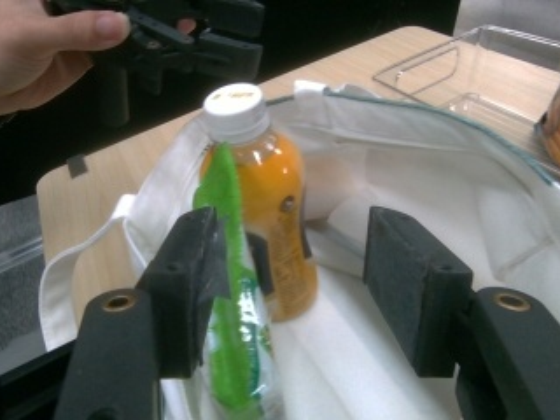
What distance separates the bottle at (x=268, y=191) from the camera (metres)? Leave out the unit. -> 0.195
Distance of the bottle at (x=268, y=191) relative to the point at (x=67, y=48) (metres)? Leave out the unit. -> 0.155
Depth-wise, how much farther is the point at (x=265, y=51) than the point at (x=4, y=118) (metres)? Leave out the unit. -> 1.103
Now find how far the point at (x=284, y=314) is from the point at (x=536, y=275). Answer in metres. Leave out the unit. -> 0.146
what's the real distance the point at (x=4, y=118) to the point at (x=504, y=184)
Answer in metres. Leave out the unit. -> 0.338
